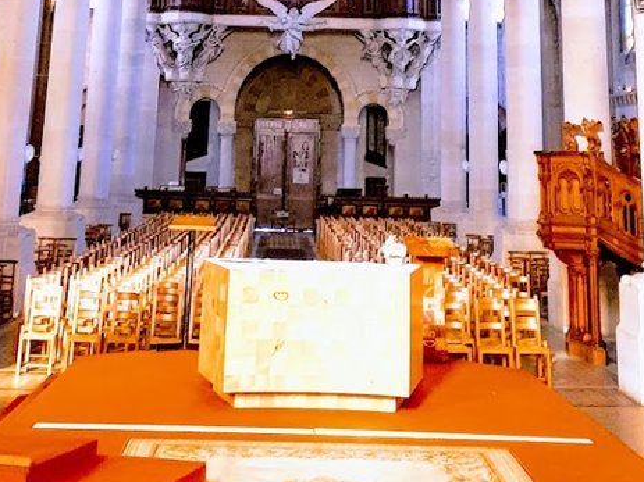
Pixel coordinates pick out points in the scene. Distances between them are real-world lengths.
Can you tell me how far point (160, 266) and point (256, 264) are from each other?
4.69 meters

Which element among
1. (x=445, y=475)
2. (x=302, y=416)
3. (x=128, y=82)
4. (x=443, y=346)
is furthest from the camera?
(x=128, y=82)

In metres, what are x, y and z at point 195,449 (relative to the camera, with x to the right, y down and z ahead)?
(-0.63, 1.04, 2.91)

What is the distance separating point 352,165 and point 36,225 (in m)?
15.6

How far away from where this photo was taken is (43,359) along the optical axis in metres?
5.89

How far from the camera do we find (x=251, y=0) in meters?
24.1

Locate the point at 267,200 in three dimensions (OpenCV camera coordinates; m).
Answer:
(-2.20, -1.63, 23.81)

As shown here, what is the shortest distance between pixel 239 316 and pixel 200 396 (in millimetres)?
741

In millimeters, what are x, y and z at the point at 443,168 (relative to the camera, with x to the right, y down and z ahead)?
(3767, -2252, 18426)

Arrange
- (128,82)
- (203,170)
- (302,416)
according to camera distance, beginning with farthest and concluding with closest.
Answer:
(203,170)
(128,82)
(302,416)

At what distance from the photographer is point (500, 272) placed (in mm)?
7549

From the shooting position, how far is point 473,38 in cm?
1533

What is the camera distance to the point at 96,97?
15365mm

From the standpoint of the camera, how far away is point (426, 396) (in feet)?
13.0

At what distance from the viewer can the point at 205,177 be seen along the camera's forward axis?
26.3 metres

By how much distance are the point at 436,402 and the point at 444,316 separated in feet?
6.32

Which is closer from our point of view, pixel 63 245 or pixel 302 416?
pixel 302 416

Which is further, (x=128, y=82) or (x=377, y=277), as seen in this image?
(x=128, y=82)

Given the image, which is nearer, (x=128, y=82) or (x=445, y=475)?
(x=445, y=475)

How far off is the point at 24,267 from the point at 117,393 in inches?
250

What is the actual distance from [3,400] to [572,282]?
6.21m

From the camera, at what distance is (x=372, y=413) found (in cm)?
356

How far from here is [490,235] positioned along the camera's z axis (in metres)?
14.9
